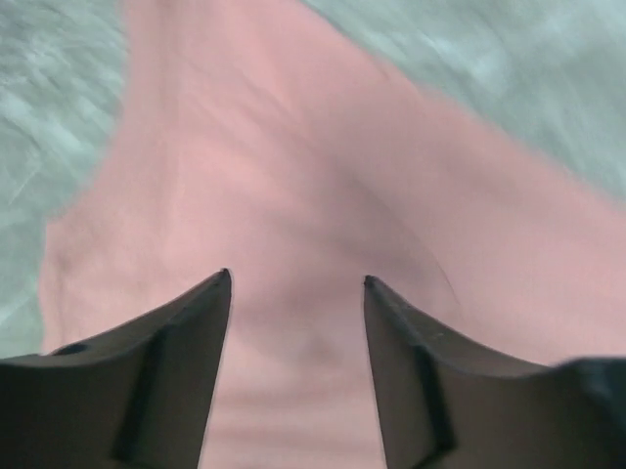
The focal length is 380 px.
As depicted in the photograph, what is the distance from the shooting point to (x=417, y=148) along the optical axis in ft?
0.771

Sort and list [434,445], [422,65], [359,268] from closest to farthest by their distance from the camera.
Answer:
[434,445] → [422,65] → [359,268]

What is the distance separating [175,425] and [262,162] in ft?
0.553

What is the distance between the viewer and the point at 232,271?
0.826ft

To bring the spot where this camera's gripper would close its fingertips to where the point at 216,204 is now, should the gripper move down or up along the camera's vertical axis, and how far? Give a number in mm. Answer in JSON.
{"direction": "up", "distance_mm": 38}

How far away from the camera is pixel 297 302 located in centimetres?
25.8

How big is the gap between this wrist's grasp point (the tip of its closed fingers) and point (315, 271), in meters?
0.104

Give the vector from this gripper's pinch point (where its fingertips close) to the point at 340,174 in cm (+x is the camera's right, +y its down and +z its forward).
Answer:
(2.4, -5.6, 8.8)

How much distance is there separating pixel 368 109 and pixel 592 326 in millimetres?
220

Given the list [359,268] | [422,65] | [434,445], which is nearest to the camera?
[434,445]

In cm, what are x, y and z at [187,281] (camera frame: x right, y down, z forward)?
(-8.2, 3.0, 25.3)

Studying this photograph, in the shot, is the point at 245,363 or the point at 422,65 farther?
the point at 245,363

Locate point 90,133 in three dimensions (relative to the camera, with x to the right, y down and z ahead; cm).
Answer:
(-13.3, -6.3, 22.9)

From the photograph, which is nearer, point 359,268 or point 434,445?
point 434,445

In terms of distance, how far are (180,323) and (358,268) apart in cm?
16.9

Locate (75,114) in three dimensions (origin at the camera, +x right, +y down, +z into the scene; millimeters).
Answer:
(-141, -73, 226)

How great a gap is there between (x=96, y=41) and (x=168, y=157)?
0.245 feet

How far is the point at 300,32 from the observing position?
0.217 metres

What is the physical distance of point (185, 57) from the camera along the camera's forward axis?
0.219 m

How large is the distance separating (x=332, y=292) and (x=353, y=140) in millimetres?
100

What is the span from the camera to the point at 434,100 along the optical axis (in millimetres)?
228

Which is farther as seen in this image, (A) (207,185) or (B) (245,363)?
(B) (245,363)

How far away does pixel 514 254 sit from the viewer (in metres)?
0.253

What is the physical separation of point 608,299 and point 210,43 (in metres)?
0.310

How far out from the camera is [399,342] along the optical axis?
0.301ft

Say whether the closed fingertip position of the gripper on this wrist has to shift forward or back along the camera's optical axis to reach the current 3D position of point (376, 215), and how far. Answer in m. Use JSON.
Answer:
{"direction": "forward", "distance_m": 0.096}

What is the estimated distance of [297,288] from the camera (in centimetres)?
25.5
